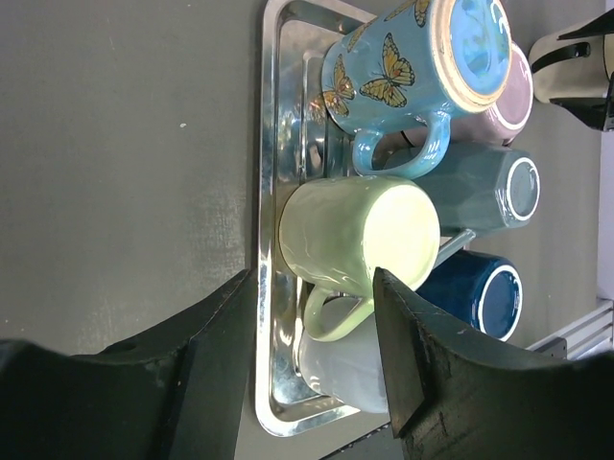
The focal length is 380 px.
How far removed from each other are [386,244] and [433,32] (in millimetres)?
126

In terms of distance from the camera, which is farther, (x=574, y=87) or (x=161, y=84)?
(x=574, y=87)

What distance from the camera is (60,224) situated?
8.36 inches

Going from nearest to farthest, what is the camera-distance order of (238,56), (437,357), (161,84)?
(437,357) < (161,84) < (238,56)

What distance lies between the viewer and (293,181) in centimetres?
29.4

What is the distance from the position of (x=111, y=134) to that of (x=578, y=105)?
0.46 metres

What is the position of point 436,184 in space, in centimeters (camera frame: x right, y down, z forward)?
(9.7, -3.6, 29.4)

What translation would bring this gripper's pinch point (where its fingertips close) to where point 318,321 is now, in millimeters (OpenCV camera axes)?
(4, 51, 140)

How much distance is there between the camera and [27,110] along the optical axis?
201 millimetres

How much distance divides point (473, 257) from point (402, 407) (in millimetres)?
259

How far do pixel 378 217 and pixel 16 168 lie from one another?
7.98 inches

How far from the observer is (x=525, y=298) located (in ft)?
1.70

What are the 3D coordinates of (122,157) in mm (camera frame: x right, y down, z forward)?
(-116, -45, 228)

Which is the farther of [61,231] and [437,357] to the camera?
[61,231]

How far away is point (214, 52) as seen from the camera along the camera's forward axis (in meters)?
0.25

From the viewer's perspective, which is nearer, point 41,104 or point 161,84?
point 41,104

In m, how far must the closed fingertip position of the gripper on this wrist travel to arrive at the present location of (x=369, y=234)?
0.08

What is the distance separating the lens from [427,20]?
213 mm

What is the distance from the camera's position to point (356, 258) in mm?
223

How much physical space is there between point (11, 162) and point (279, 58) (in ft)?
0.60

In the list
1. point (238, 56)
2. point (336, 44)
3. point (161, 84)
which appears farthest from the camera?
point (336, 44)

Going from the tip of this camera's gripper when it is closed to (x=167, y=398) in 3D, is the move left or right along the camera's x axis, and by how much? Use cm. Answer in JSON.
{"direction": "left", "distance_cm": 2.5}

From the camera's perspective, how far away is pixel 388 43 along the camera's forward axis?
0.24 m

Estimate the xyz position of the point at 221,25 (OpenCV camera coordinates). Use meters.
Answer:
(-0.062, -0.141, 0.256)

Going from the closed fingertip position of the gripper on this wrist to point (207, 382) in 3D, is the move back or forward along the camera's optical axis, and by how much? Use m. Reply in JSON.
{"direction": "back", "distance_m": 0.066}

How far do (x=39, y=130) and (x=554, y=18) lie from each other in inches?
24.60

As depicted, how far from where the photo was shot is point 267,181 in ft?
0.90
